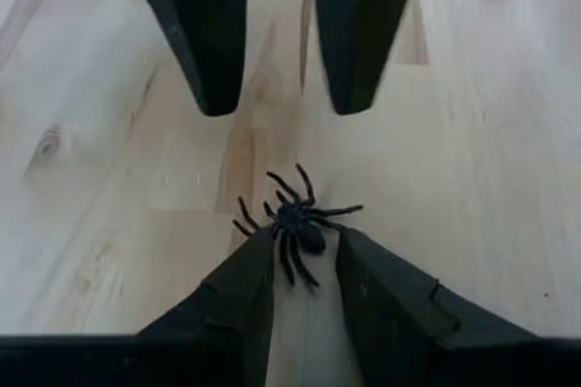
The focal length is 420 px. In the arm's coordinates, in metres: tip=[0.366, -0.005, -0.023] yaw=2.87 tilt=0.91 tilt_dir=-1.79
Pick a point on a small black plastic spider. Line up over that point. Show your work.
Small black plastic spider: at (296, 220)
Going straight down, the gripper lands at: (308, 249)
Offset right in the picture ≈ -0.003 m
Offset up in the picture ≈ 0.007 m
Picture right, in the arm's axes = (cos(yaw), sin(yaw)) = (cos(2.87), sin(2.87)) = (-0.963, 0.268)
Picture up, in the arm's axes = (-sin(yaw), cos(yaw)) = (-0.268, -0.963)
Move = offset right × picture right + offset up × picture up = -0.003 × (-0.963, 0.268) + 0.007 × (-0.268, -0.963) = (0.001, -0.008) m
Goal = tip + move = (0.366, -0.005) + (0.001, -0.008) = (0.367, -0.013) m
Distance to move = √(0.001² + (-0.008)²) = 0.008 m
Lined up to begin with (within 0.02 m)? 0.008 < 0.02, so yes
